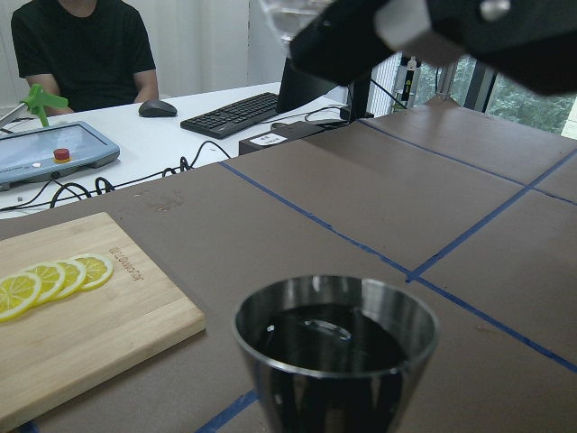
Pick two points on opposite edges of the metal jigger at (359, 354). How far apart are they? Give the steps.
Physical span ≈ 4.2 cm
Endpoints: (244, 354), (432, 354)
Span in the image = 432 - 244 = 188 px
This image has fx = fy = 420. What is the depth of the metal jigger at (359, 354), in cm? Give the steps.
Depth = focal length * physical span / span in the image = 420 * 4.2 / 188 = 9.4 cm
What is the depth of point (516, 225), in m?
0.634
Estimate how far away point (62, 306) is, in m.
0.393
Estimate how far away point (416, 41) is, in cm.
8.7
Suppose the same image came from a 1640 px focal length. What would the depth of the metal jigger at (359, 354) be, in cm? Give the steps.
Depth = focal length * physical span / span in the image = 1640 * 4.2 / 188 = 36.6 cm
